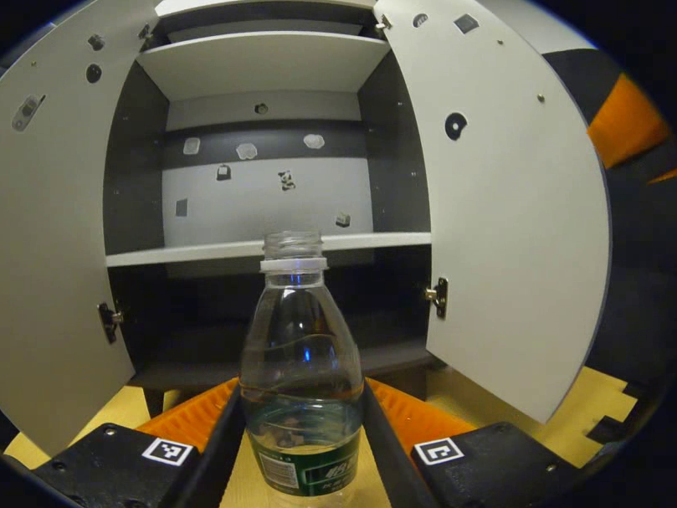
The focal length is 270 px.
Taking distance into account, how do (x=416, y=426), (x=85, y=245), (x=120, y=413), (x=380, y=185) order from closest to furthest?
(x=416, y=426) → (x=85, y=245) → (x=120, y=413) → (x=380, y=185)

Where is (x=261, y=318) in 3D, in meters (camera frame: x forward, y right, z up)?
(0.111, -0.033, -0.032)

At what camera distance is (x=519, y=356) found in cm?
21.5

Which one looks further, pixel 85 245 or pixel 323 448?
pixel 85 245

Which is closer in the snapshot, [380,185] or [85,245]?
[85,245]

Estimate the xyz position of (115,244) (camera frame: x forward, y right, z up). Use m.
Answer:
(0.301, -0.333, 0.020)

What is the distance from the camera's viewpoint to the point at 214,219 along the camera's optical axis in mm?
547

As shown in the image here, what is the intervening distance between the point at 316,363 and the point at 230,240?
0.524m

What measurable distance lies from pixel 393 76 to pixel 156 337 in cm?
73.2

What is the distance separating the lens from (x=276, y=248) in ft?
0.374

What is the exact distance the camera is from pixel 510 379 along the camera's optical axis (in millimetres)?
220

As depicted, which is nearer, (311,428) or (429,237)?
(311,428)

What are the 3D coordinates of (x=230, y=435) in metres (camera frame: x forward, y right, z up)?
(0.084, -0.044, -0.090)

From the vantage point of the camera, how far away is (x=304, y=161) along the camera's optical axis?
589 mm

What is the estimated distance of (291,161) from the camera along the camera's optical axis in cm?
58.1

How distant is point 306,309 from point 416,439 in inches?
3.08

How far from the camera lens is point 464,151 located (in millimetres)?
275

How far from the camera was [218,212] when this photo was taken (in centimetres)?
54.8

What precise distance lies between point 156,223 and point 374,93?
0.591m

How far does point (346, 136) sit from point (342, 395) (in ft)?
2.126

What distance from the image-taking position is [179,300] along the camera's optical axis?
0.504 meters

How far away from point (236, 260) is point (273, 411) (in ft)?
1.574

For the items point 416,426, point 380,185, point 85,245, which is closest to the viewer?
point 416,426
